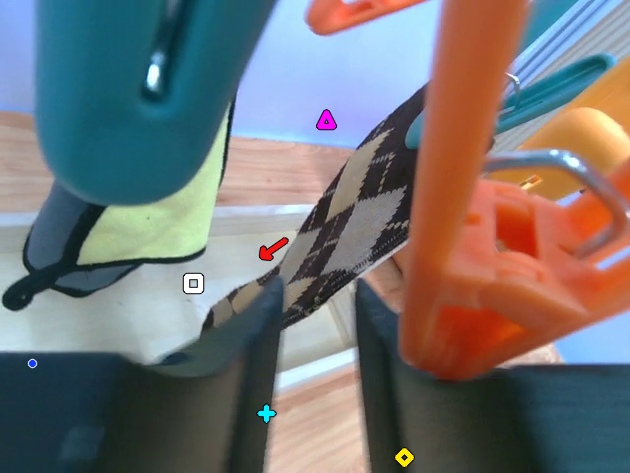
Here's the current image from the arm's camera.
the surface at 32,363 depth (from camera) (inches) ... 1.3
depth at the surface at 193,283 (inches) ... 18.5
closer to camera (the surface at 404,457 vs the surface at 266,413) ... surface at 404,457
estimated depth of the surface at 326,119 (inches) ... 29.5
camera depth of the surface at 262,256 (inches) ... 21.5
